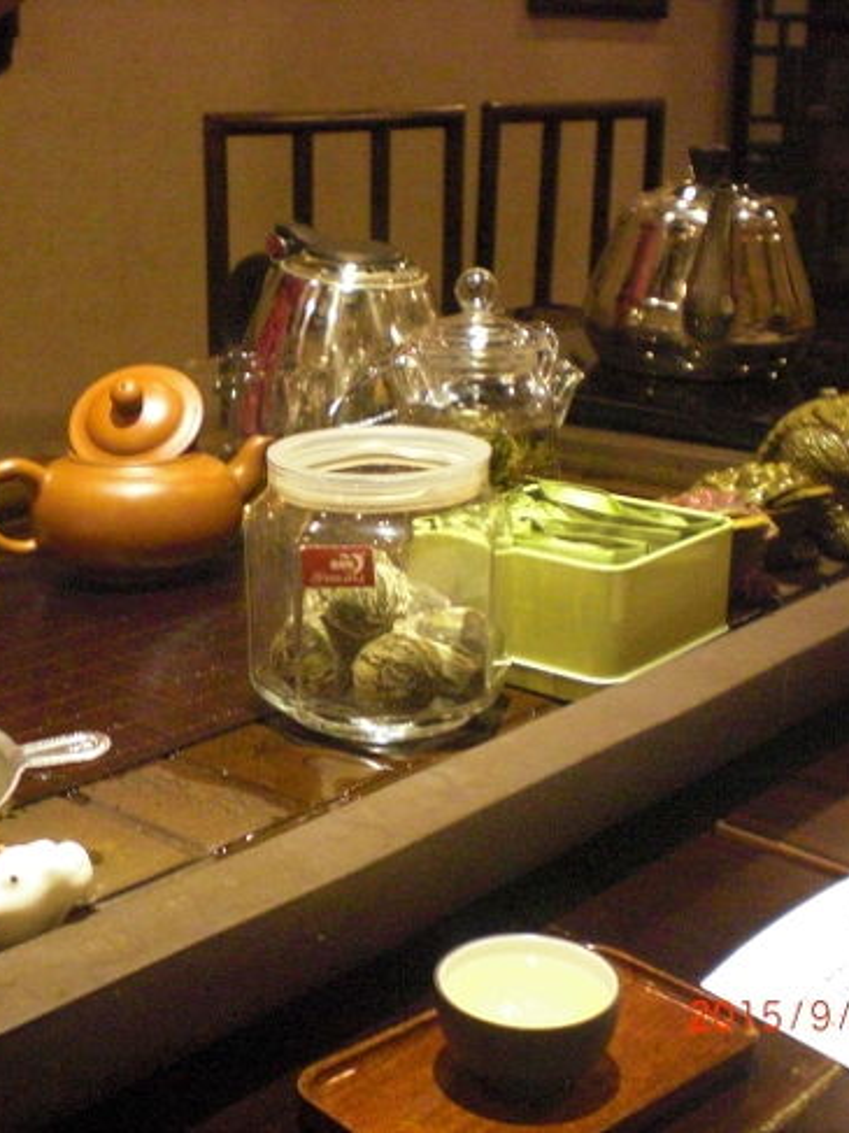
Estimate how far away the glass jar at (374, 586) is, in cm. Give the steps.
Edges: (374, 424), (374, 748)
Actual span ~ 12.5 cm
Apparent span = 748 - 424 = 324 px
Focal length ~ 1660 px
Depth = focal length * actual span / apparent span = 1660 * 12.5 / 324 = 64.0 cm
